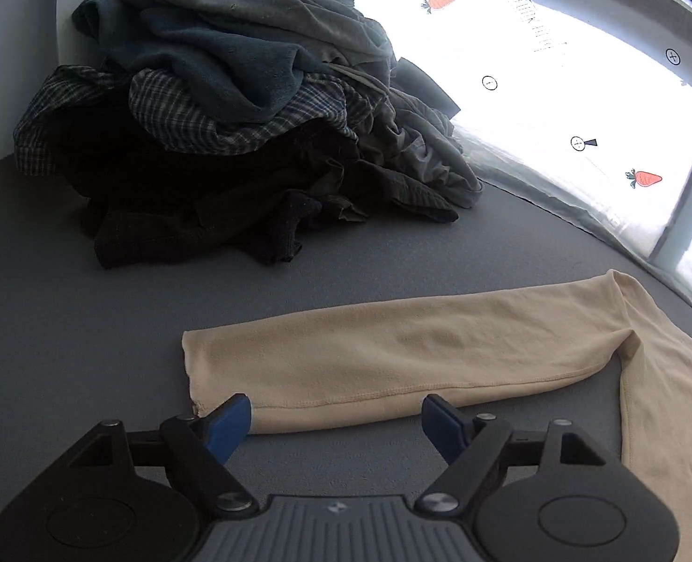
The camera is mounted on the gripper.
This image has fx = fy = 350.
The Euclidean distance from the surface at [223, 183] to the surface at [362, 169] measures 0.146m.
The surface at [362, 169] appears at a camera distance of 0.363m.
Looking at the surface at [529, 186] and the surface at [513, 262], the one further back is the surface at [529, 186].
